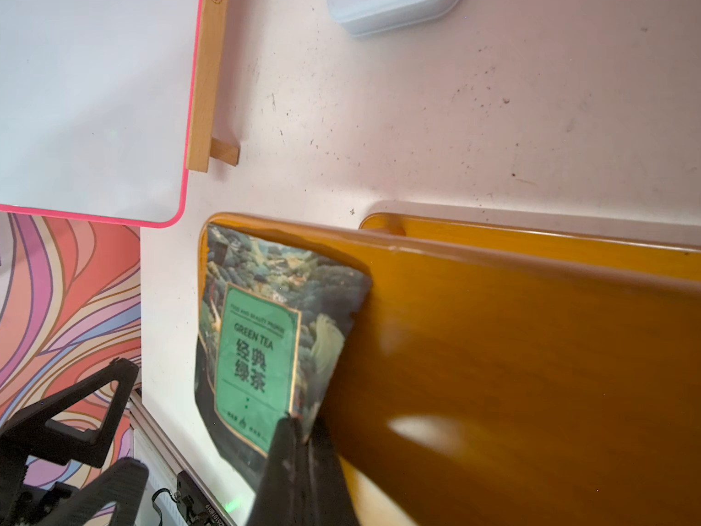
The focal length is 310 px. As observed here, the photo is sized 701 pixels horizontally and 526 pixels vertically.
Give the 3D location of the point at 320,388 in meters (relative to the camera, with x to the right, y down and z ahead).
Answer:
(-0.009, 0.034, 0.089)

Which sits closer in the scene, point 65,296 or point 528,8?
point 528,8

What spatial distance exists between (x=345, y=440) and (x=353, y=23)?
23.8 centimetres

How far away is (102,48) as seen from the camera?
0.227 meters

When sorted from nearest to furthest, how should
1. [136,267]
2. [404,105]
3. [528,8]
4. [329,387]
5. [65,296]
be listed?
1. [329,387]
2. [528,8]
3. [404,105]
4. [65,296]
5. [136,267]

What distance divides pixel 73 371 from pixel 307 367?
0.635 metres

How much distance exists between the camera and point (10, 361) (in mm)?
407

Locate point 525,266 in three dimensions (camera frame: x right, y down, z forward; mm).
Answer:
(34, 1, 67)

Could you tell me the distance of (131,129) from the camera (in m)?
0.257

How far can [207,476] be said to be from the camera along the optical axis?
0.433 meters

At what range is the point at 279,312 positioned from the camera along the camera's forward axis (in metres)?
0.095

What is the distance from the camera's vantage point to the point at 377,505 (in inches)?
3.59

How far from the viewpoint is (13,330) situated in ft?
1.320

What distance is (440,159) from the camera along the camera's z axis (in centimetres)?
21.2

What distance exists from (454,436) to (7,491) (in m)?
0.249

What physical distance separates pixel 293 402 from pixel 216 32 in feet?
0.977

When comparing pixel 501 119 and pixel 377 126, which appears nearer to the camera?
pixel 501 119

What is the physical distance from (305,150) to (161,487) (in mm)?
592

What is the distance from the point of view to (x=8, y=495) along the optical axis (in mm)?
151

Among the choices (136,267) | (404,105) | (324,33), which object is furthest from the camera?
(136,267)

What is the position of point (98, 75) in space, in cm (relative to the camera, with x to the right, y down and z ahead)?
(-21.2, -14.8, 23.1)

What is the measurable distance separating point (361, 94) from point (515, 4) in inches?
3.94

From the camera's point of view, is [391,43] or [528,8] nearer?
[528,8]
